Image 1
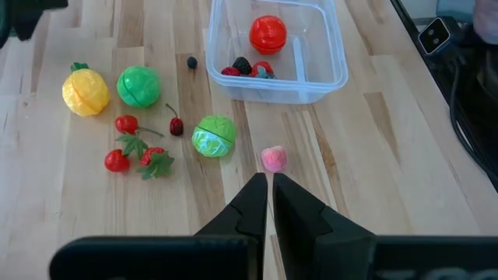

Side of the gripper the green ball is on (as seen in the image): left
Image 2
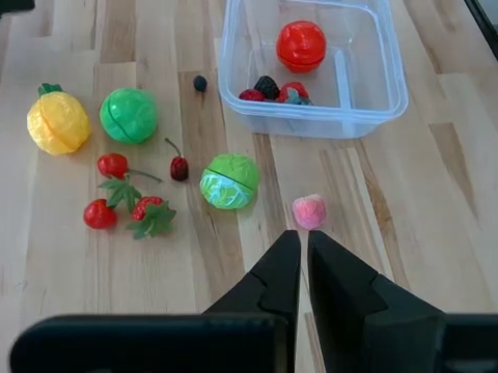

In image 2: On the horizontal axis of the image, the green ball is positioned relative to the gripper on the left.
